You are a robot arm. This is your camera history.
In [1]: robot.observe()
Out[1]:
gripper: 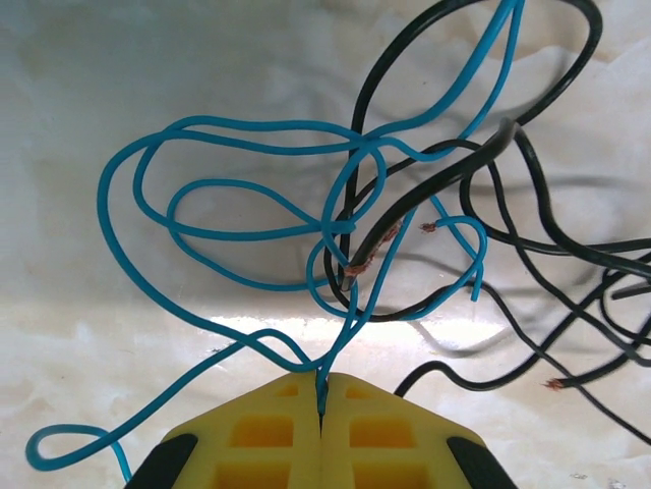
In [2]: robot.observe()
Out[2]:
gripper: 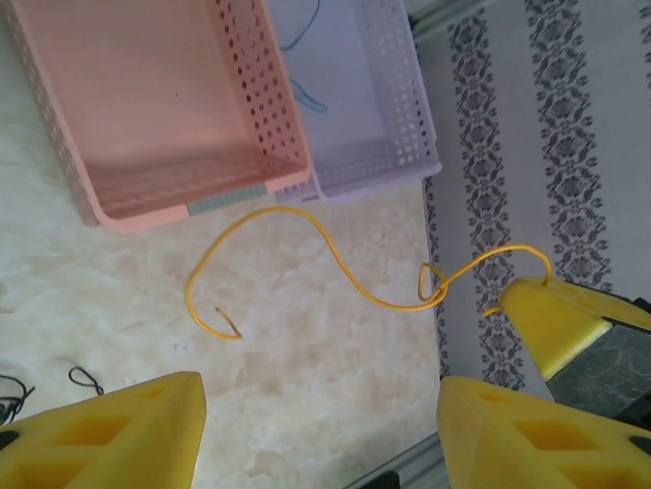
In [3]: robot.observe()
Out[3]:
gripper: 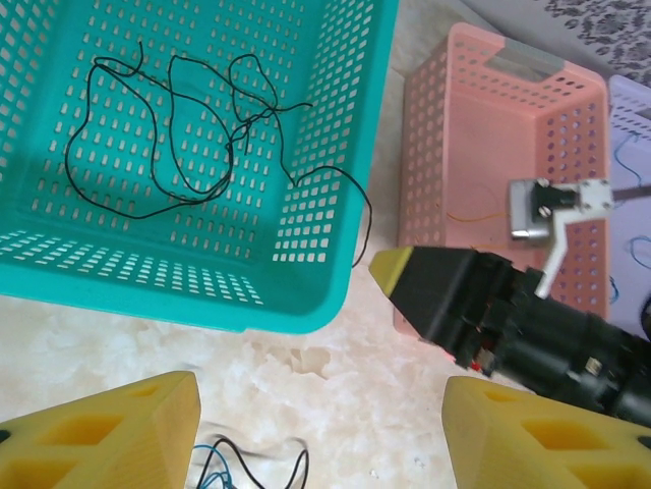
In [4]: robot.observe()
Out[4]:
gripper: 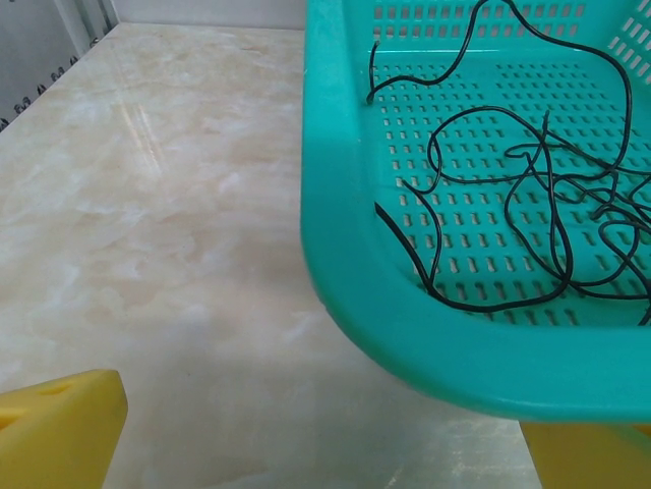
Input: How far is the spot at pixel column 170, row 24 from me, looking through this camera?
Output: 39.6 centimetres
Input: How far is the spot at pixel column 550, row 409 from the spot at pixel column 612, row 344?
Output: 2.1 centimetres
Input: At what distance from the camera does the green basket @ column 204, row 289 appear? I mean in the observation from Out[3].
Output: 25.8 centimetres
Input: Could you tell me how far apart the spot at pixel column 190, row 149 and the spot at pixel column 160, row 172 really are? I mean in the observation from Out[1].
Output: 1.1 centimetres
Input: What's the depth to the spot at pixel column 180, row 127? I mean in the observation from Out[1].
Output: 10.5 centimetres
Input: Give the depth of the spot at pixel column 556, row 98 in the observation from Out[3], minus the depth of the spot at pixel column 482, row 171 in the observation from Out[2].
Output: -23.8 centimetres
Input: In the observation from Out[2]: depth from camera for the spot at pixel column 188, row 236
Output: 39.9 centimetres
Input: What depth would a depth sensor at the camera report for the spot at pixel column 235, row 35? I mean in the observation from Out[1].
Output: 10.0 centimetres
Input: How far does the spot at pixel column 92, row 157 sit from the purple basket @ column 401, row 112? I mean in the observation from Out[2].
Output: 42.2 centimetres
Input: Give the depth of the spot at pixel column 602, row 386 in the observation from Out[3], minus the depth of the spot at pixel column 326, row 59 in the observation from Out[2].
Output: -35.7 centimetres
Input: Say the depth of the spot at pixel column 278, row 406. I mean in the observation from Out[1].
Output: 7.5 centimetres
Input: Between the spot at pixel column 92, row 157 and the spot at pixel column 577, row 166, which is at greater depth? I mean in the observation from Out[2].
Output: The spot at pixel column 577, row 166
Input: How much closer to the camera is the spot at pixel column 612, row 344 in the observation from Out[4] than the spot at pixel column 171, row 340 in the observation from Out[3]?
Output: 24.5 centimetres
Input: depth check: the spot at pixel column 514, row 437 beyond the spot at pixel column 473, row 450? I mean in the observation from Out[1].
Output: Yes
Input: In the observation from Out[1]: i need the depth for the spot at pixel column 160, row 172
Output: 10.8 centimetres
